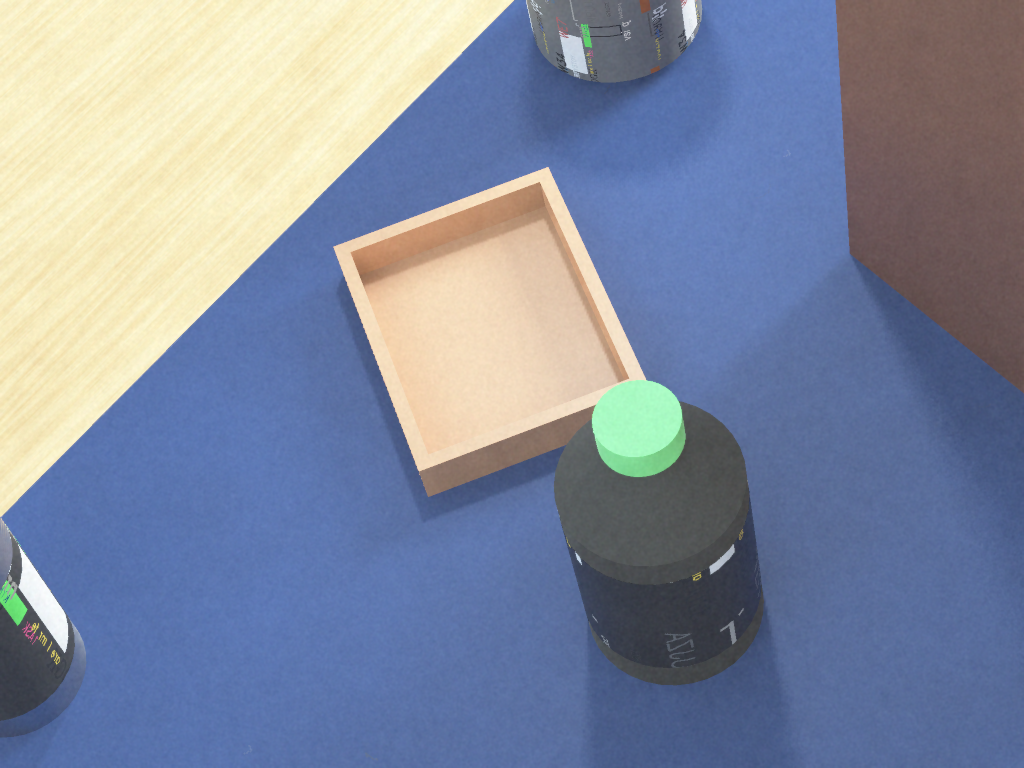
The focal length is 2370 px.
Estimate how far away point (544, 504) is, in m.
0.930
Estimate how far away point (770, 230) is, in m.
0.984
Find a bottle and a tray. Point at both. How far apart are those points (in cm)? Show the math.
Bottle: at (661, 535), depth ≈ 79.7 cm
Tray: at (487, 328), depth ≈ 97.5 cm
Difference across the image ≈ 9.6 cm
Depth difference = 97.5 - 79.7 = 17.8 cm
Straight-line distance = √(difference across the image² + depth difference²) = √(9.6² + 17.8²) = 20.2 cm
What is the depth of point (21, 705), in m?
0.892
